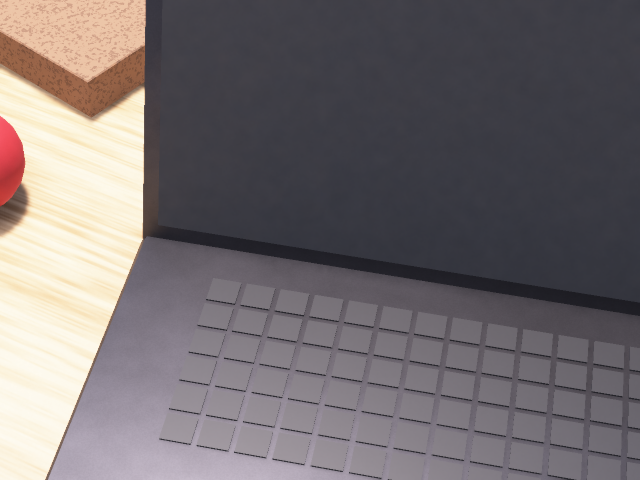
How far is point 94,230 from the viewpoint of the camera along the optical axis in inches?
30.26

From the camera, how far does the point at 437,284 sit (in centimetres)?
73.2

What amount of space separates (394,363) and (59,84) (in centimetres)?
30.3

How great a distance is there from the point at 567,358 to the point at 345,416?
125 millimetres

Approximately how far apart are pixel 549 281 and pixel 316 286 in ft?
0.417

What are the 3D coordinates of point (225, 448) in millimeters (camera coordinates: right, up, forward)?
(-46, -102, 647)

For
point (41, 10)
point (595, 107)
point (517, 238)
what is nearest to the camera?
point (595, 107)

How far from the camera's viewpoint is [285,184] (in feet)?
2.352

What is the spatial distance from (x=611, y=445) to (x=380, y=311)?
0.142 metres

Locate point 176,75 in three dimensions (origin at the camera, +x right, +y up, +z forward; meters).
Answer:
(-0.075, 0.086, 0.695)

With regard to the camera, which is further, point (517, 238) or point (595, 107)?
point (517, 238)

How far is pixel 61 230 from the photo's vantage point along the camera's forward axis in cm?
76.8

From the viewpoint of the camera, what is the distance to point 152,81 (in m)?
0.700

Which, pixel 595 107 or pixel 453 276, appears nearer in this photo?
pixel 595 107

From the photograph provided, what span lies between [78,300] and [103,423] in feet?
0.318

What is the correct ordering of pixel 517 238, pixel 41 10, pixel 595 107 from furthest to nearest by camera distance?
pixel 41 10 → pixel 517 238 → pixel 595 107

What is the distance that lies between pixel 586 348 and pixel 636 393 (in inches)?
1.45

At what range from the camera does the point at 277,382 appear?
2.223 ft

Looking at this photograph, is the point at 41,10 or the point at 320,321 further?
the point at 41,10

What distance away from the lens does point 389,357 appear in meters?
0.693

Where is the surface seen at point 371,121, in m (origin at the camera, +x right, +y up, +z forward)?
(0.027, 0.062, 0.689)

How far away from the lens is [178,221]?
741 millimetres

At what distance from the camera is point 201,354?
2.262ft
